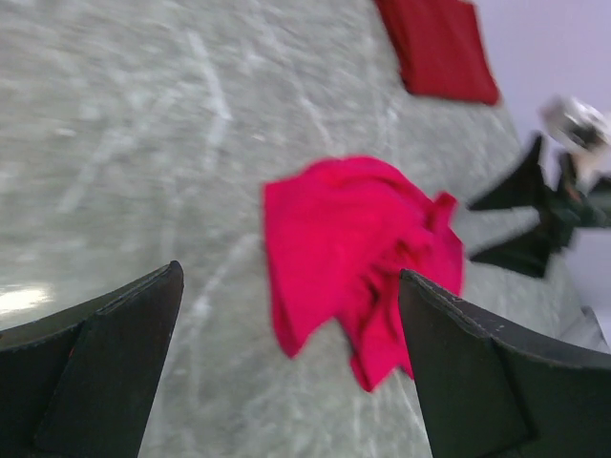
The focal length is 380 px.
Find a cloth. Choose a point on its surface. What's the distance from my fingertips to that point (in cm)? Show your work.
Where the fingertips would meet: at (289, 275), depth ≈ 14.9 cm
Cloth: at (348, 223), depth ≈ 37.0 cm
Ahead = object depth − fingertip depth = 37.0 − 14.9 = 22.1 cm
Right of the fingertips ≈ 5.0 cm
Down from the fingertips ≈ -2.5 cm
Total distance = √(ahead² + right² + down²) = √(22.1² + 5.0² + (-2.5)²) = 22.8 cm
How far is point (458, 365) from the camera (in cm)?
9.1
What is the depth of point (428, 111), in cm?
58.9
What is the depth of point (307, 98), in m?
0.452
